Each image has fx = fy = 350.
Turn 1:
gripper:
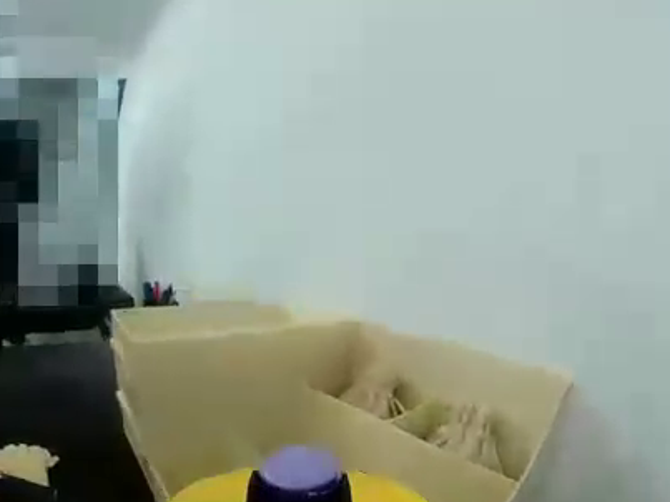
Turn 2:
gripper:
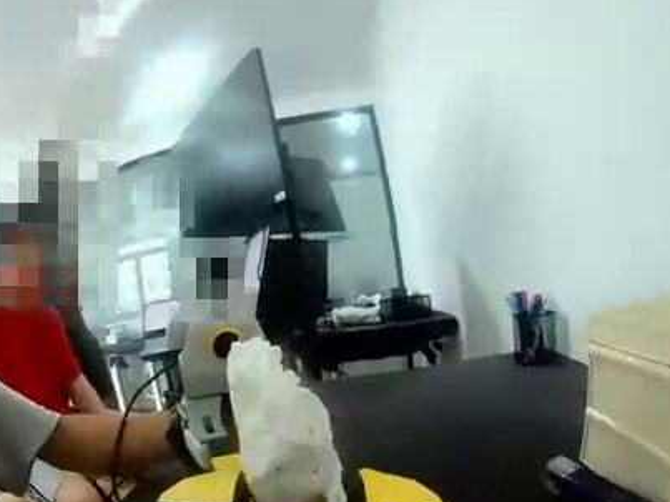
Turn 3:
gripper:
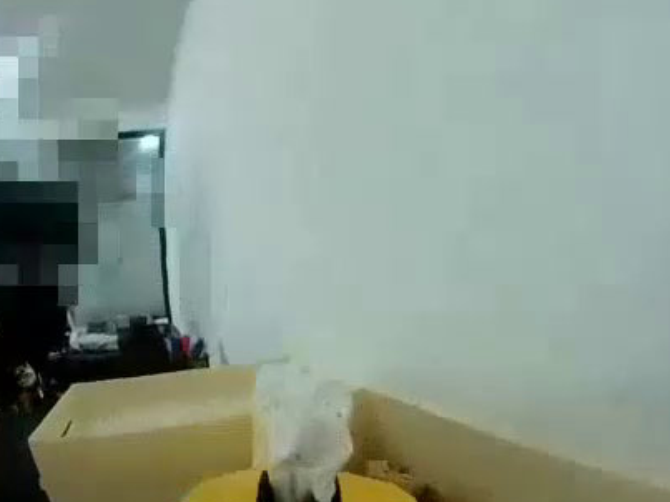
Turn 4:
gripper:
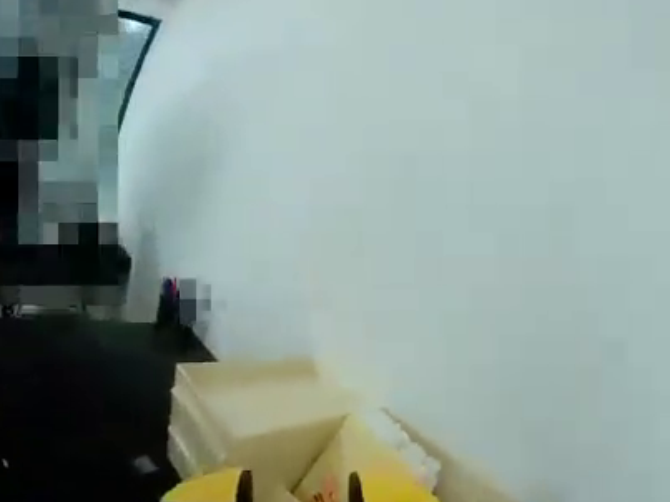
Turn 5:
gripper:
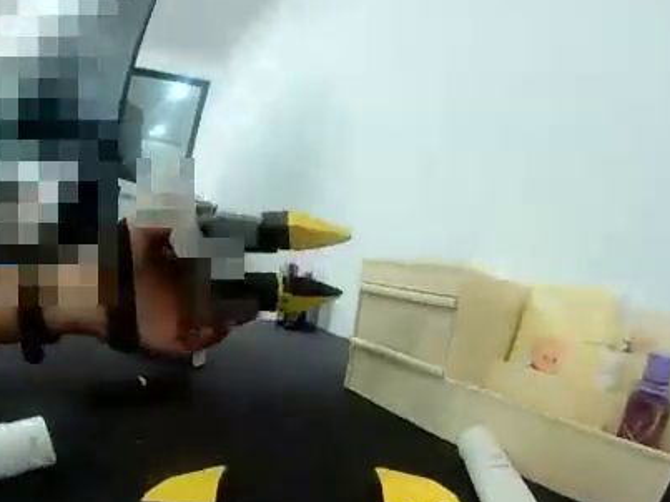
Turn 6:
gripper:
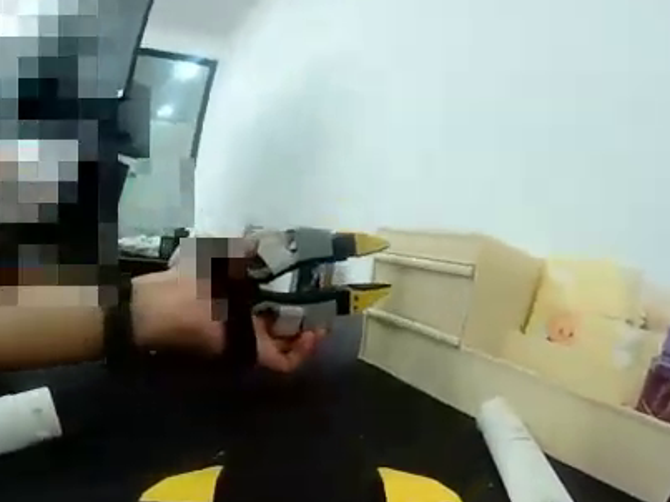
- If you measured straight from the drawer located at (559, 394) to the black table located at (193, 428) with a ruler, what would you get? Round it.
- 24 cm
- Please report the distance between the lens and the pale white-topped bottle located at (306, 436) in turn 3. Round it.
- 10 cm
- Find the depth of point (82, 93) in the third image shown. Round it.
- 185 cm
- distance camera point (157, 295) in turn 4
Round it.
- 100 cm
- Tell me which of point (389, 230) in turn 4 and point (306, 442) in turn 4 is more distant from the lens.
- point (389, 230) in turn 4
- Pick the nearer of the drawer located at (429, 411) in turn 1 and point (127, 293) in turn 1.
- the drawer located at (429, 411) in turn 1
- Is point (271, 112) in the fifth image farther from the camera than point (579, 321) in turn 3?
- yes
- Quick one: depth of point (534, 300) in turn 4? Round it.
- 32 cm
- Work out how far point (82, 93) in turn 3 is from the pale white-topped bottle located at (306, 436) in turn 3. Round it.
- 276 cm
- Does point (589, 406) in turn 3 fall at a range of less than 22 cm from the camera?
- yes
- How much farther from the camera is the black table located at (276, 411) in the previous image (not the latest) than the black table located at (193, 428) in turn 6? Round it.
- 10 cm
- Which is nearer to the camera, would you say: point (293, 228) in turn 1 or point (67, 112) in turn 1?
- point (293, 228) in turn 1
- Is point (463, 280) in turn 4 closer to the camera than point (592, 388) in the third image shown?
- no
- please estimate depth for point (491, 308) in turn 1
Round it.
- 25 cm
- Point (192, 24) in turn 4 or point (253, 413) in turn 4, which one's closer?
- point (253, 413) in turn 4
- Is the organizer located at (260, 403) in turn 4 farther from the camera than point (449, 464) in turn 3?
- yes
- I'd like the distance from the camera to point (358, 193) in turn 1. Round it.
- 37 cm
